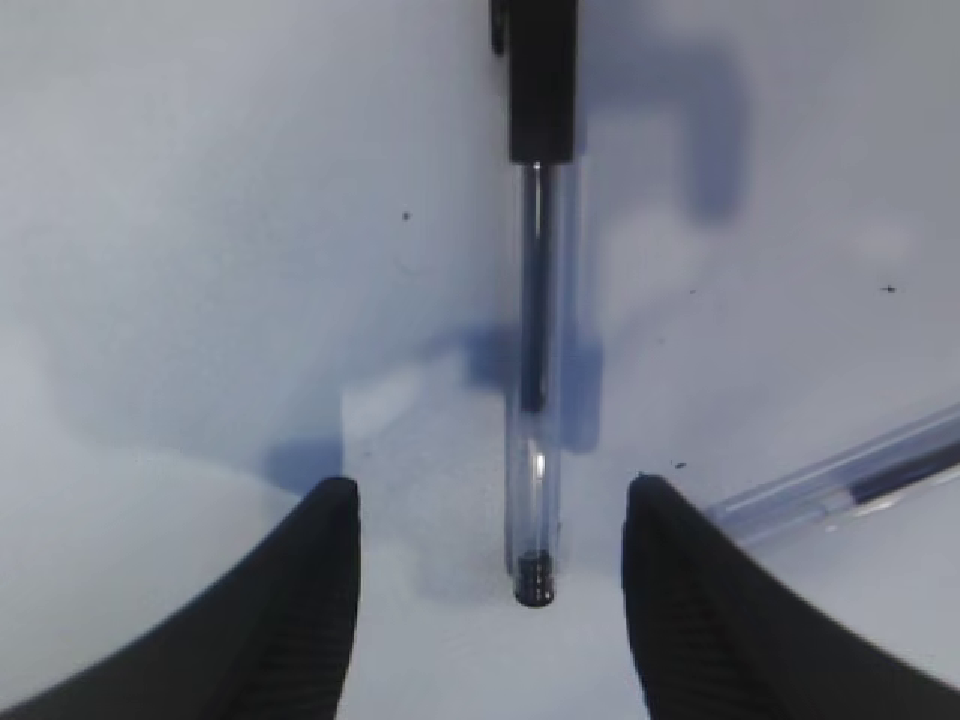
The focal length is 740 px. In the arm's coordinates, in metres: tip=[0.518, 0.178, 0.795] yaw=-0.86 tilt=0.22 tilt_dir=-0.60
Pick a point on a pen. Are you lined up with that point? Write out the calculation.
Pen: at (534, 30)
Spot straight below the gripper: (471, 472)
Offset right in the picture ≈ 0.008 m
Offset up in the picture ≈ 0.076 m
Picture right, in the arm's axes = (cos(yaw), sin(yaw)) = (cos(-0.86), sin(-0.86)) = (0.652, -0.758)
Picture up, in the arm's axes = (-sin(yaw), cos(yaw)) = (0.758, 0.652)
Move = offset right × picture right + offset up × picture up = 0.008 × (0.652, -0.758) + 0.076 × (0.758, 0.652) = (0.063, 0.043) m
Goal = tip + move = (0.518, 0.178) + (0.063, 0.043) = (0.581, 0.221) m
Distance to move = √(0.063² + 0.043²) = 0.076 m
Lined up (within 0.02 m)? 0.076 ≥ 0.02, so no
